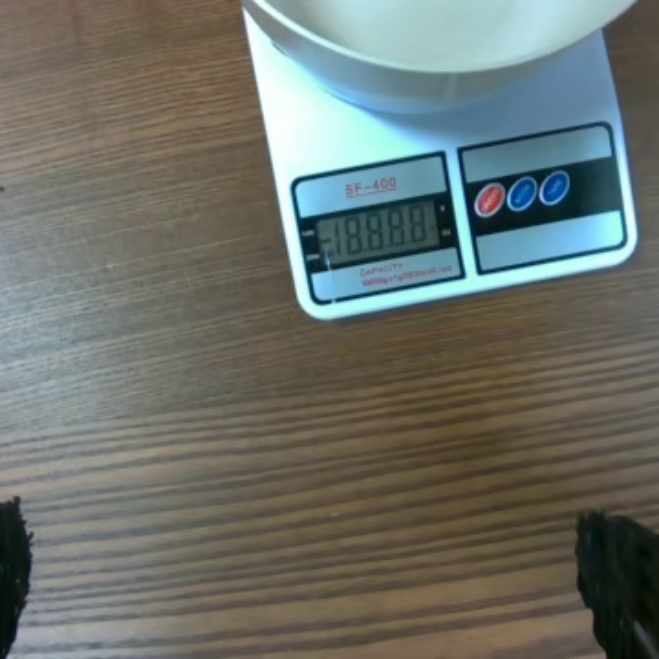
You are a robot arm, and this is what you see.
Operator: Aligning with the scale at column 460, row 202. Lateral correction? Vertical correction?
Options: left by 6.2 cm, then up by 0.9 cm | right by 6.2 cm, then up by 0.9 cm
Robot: right by 6.2 cm, then up by 0.9 cm
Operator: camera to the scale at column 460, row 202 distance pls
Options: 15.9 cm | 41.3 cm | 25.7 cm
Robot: 25.7 cm
